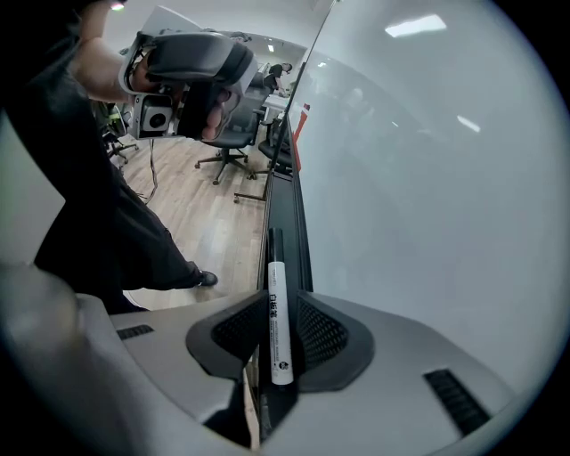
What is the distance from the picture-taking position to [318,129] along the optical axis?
0.663 feet

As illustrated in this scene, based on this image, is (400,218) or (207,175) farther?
(207,175)

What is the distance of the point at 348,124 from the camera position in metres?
0.12

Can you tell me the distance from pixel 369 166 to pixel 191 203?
150.4cm

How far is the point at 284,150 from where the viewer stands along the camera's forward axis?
4.300 ft

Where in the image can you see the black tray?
(289, 209)

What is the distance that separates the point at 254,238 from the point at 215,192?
0.68m

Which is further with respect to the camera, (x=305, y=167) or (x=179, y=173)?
(x=179, y=173)

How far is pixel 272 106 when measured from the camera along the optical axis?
1.43 metres

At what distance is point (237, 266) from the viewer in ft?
3.38

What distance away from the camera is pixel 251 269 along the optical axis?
3.456ft

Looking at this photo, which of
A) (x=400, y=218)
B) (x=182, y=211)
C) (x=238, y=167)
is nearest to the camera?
(x=400, y=218)

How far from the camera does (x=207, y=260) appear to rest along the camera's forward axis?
0.98m

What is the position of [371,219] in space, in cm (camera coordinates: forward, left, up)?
(8.6, -6.1, 0.5)

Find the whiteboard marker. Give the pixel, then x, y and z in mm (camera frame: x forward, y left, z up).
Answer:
(280,325), at (99, 5, -83)

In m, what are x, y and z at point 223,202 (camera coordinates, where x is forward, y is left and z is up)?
(1.318, 0.639, 0.250)

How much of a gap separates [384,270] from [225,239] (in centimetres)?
120.9

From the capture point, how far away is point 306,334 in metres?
0.08

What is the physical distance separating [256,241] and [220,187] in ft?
2.55
